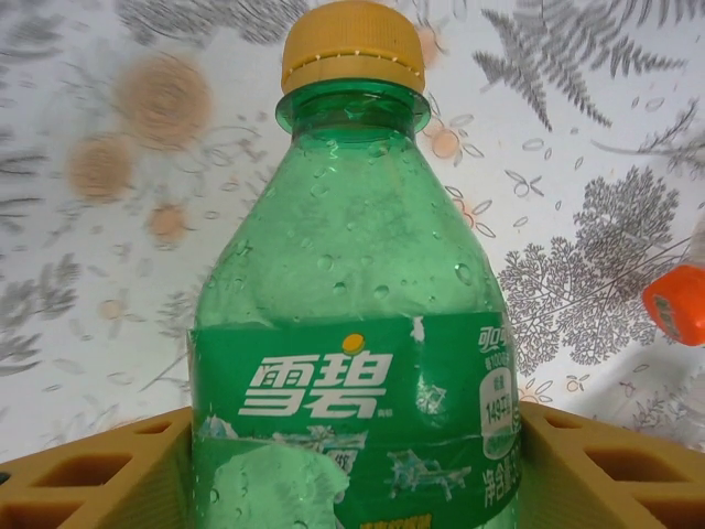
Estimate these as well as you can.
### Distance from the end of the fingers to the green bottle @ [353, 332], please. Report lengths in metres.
0.037

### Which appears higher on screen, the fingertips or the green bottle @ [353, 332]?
the green bottle @ [353, 332]

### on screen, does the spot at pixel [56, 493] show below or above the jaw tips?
below

